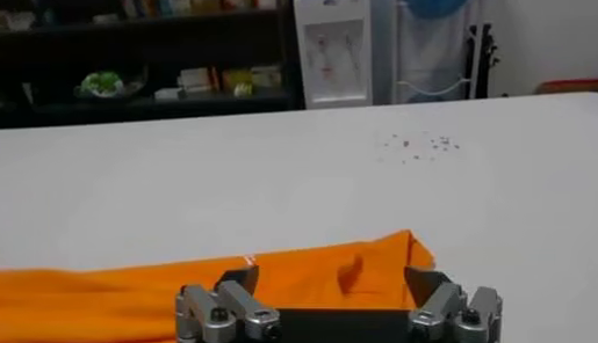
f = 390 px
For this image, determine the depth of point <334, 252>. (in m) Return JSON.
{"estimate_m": 0.371}
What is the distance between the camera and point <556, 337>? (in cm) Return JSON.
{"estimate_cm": 26.6}
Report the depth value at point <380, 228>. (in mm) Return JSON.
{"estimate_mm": 398}
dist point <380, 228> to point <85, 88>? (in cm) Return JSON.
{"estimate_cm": 198.5}
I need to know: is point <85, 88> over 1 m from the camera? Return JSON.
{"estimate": true}
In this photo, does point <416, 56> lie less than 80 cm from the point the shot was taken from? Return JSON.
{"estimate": false}
